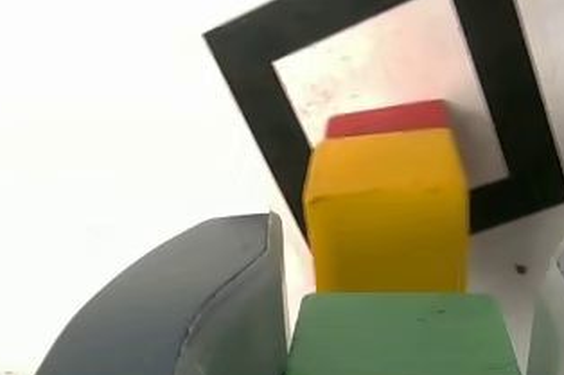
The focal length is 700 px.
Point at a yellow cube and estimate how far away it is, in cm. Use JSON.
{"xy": [387, 214], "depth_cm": 17.8}
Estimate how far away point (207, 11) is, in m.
0.233
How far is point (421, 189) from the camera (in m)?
0.175
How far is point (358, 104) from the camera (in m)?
0.244
